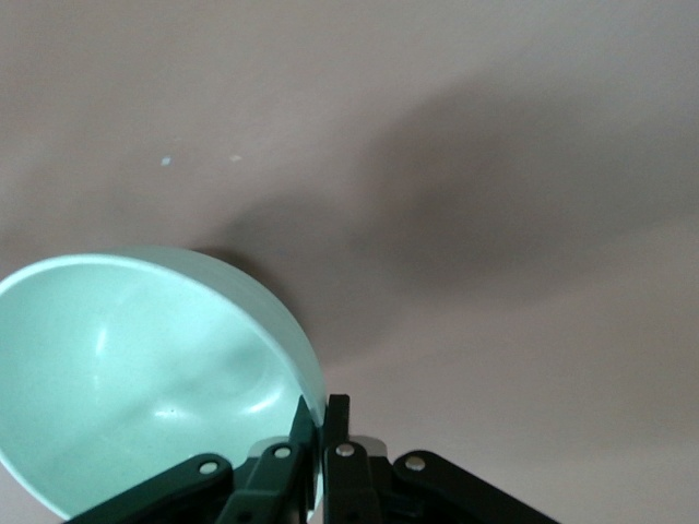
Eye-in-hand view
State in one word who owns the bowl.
Unknown
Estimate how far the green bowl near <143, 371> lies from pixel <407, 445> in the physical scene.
8.9 inches.
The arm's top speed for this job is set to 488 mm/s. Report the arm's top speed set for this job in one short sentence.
The arm's top speed is set to 488 mm/s.
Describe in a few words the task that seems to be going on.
Gripping a bowl by its rim
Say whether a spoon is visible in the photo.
No, no spoon is visible.
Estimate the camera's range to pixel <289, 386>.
7.5 inches.
